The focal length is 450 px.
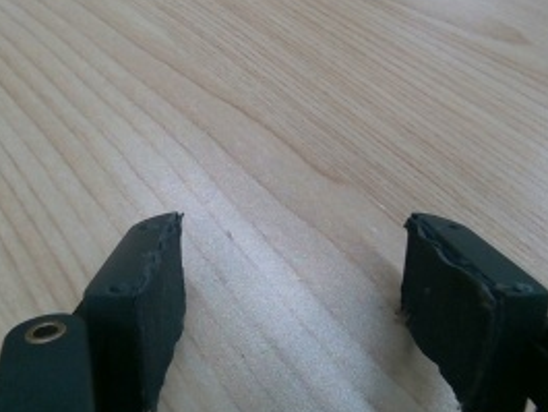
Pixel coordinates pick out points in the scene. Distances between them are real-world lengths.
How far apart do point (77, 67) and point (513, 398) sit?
0.152m

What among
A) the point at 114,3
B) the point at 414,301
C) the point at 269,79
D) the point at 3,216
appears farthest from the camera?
the point at 114,3

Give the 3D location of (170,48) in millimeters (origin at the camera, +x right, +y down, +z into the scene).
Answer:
(-36, -55, 157)

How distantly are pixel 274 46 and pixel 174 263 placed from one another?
101 mm

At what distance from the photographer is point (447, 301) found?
7.7 centimetres

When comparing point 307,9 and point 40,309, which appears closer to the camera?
point 40,309

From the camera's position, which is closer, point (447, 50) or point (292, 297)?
point (292, 297)

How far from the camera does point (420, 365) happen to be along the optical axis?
0.101 meters

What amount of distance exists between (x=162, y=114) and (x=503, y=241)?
10.4cm

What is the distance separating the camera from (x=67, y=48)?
0.510 ft

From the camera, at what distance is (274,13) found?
0.169m

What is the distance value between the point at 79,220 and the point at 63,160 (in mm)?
22

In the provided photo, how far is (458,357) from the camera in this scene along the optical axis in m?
0.074

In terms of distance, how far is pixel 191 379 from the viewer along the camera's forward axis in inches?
3.84

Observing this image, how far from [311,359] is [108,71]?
0.371 feet

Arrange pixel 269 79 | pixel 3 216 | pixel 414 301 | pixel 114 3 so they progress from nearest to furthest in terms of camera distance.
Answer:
pixel 414 301, pixel 3 216, pixel 269 79, pixel 114 3

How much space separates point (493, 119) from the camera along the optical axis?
143 mm

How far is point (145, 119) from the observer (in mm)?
139

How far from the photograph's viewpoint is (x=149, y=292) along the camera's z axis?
68 mm

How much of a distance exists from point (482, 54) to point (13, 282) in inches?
6.39

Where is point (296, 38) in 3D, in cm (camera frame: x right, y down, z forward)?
(0.8, -5.9, 16.1)

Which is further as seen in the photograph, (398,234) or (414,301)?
(398,234)

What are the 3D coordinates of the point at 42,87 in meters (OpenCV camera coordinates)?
(-0.076, -0.038, 0.145)
